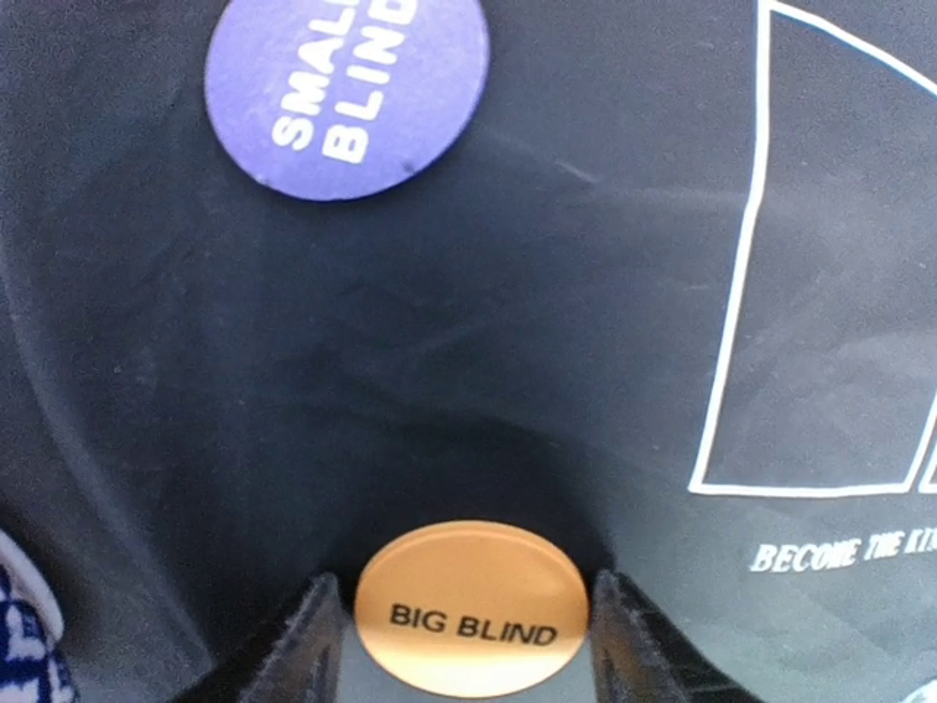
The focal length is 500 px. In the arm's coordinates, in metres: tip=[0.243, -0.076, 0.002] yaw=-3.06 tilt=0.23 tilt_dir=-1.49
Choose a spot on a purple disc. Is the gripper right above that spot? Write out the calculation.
Purple disc: pixel (337, 98)
Where the gripper would land: (466, 597)
Error right in the image ~ -0.019 m
Error up in the image ~ 0.093 m
Image right, in the arm's axes = (cos(yaw), sin(yaw)) = (cos(-3.06), sin(-3.06)) = (-0.997, -0.082)
Image up, in the arm's axes = (-sin(yaw), cos(yaw)) = (0.082, -0.997)
Move = error right * image right + error up * image up = -0.019 * (-0.997, -0.082) + 0.093 * (0.082, -0.997) = (0.027, -0.091) m
Goal = tip + move = (0.243, -0.076) + (0.027, -0.091) = (0.270, -0.167) m
Length of the move = sqrt(0.027**2 + (-0.091)**2) = 0.095 m
Lined up (within 0.02 m)? 0.095 >= 0.02, so no
